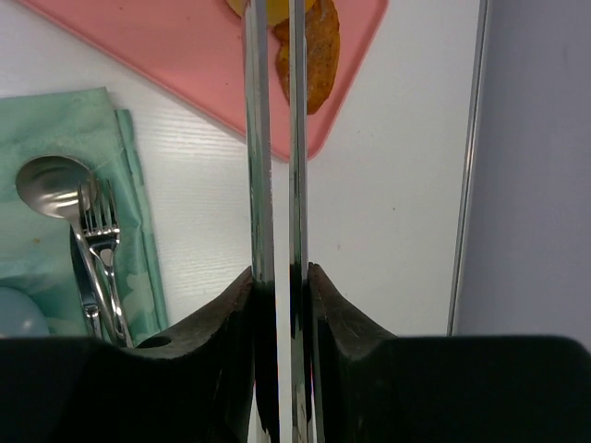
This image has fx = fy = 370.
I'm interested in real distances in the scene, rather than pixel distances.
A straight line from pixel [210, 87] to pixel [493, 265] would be 43.9 centimetres long.
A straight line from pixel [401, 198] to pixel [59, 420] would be 43.2 centimetres long.
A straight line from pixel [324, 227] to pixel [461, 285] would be 26.2 centimetres long.
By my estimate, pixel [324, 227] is 39.0 centimetres from the camera.
